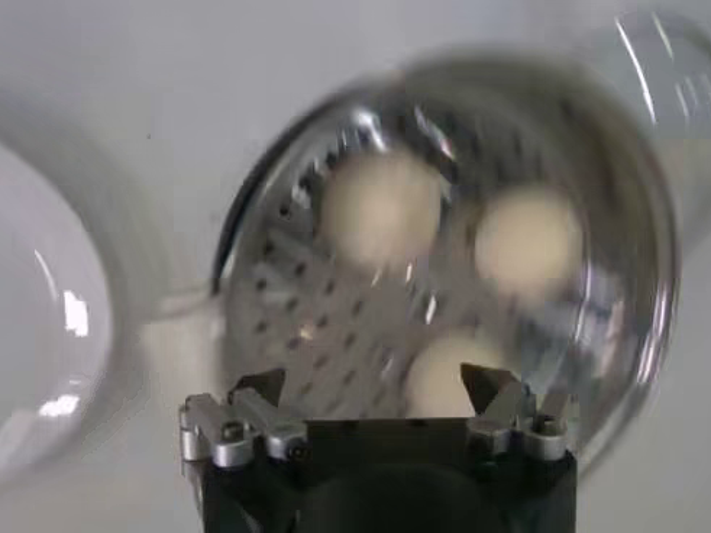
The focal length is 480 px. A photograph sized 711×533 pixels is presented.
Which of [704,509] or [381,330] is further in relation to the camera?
[704,509]

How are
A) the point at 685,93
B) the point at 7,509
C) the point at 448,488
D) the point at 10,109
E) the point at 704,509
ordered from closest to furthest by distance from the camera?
the point at 448,488, the point at 10,109, the point at 7,509, the point at 685,93, the point at 704,509

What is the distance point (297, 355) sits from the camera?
31.7cm

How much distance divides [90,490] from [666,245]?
0.530 metres

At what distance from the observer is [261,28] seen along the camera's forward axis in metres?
0.401

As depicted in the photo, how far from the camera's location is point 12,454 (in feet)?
1.350

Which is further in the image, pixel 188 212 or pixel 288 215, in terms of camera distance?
pixel 188 212

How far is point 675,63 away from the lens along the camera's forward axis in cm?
51.1

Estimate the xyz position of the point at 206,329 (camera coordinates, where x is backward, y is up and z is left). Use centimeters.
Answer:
(-24.9, -3.3, 7.8)

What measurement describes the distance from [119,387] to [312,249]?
0.258 m

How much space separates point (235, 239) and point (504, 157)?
183 mm

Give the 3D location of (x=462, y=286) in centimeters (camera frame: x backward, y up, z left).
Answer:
(-34.3, -1.4, -7.7)

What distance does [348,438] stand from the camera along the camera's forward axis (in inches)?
6.29

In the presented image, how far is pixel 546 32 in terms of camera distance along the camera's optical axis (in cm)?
47.0

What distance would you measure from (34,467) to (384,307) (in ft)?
1.187

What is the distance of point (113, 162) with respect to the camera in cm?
39.3

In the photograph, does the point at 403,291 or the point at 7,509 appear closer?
the point at 403,291

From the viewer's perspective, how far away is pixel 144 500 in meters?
0.465

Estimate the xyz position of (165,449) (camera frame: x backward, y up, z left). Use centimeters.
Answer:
(-46.1, -17.8, 18.4)

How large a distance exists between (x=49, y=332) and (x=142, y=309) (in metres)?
0.074

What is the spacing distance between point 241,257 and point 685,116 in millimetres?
527

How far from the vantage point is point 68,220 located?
0.373 metres

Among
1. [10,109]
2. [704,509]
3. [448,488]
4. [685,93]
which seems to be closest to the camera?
[448,488]
